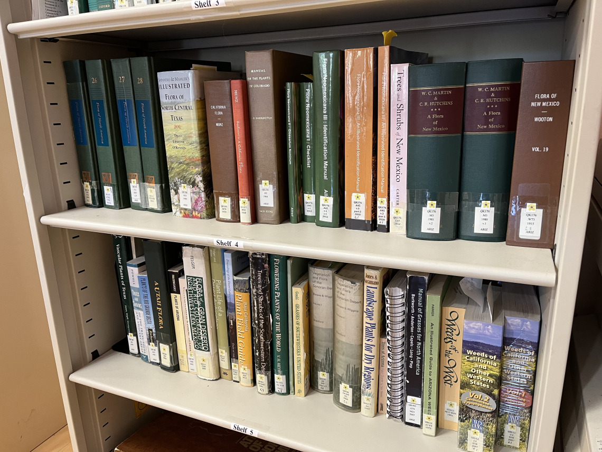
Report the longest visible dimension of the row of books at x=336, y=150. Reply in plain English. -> The longest measurement of the row of books at x=336, y=150 is around 77.0 centimeters.
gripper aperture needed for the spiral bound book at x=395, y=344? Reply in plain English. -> From the image, the width of the spiral bound book at x=395, y=344 is estimated at 2.8 centimeters.
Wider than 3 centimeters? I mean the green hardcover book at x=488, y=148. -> Yes.
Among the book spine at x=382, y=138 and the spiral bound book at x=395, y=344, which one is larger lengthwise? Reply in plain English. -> Size-wise, of the book spine at x=382, y=138 and the spiral bound book at x=395, y=344, the bigger one is the book spine.
